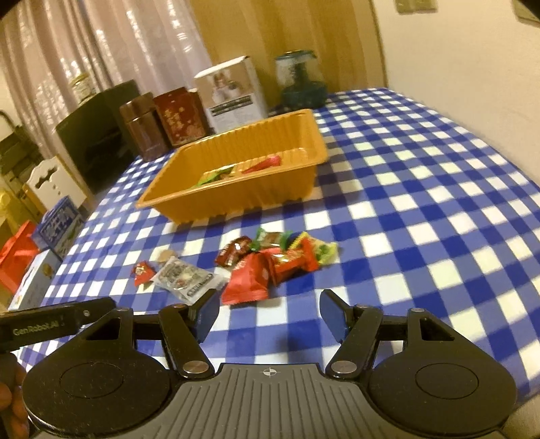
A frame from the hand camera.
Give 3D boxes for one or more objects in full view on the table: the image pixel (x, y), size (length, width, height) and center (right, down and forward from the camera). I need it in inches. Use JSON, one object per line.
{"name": "red orange candy wrapper", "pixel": [248, 281], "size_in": [1.8, 1.7, 1.0], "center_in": [-0.9, 2.3, 9.2]}
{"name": "red orange candy wrapper", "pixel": [282, 265], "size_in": [1.8, 1.1, 0.7], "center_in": [0.8, 1.6, 9.5]}

